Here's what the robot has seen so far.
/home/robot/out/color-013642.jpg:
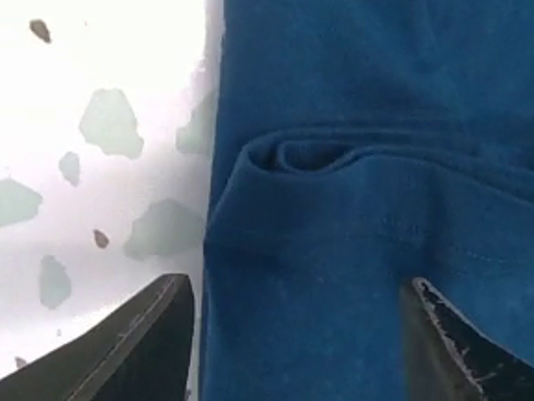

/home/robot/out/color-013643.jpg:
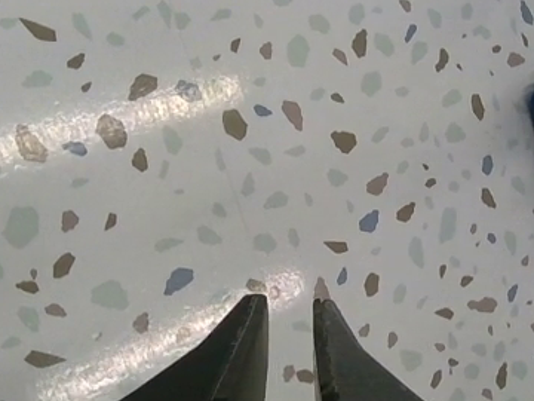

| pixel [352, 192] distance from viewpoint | 38 cm |
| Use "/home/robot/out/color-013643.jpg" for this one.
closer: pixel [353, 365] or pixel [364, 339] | Pixel [353, 365] |
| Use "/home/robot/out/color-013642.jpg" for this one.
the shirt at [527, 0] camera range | 21 cm |
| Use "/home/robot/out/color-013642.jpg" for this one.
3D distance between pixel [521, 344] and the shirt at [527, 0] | 11 cm |
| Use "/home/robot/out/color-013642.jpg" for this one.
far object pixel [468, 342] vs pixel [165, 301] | Pixel [165, 301] |
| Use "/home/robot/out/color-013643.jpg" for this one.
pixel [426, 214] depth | 41 cm |
